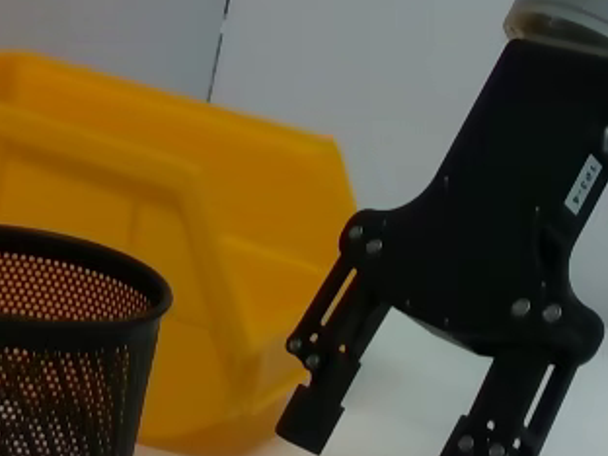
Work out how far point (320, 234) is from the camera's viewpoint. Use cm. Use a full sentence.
Point (320, 234) lies at roughly 56.1 cm from the camera.
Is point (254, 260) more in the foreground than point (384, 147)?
yes
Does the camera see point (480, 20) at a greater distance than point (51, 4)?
yes
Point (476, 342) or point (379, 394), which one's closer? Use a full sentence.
Between point (379, 394) and point (476, 342), the one more in the foreground is point (476, 342).
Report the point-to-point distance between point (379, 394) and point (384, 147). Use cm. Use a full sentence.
Point (384, 147) lies at a distance from point (379, 394) of about 31.8 cm.
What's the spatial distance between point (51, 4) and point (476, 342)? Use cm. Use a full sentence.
From point (51, 4) to point (476, 342) it is 42.1 cm.
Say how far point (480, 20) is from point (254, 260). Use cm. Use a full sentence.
The Euclidean distance from point (480, 20) to point (254, 260) measures 34.3 cm.
